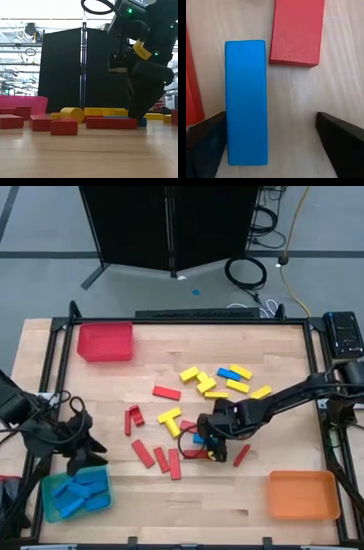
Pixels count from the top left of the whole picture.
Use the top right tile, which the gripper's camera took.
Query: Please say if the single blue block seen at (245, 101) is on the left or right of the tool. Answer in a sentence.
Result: The single blue block seen at (245, 101) is positioned to the gripper's left.
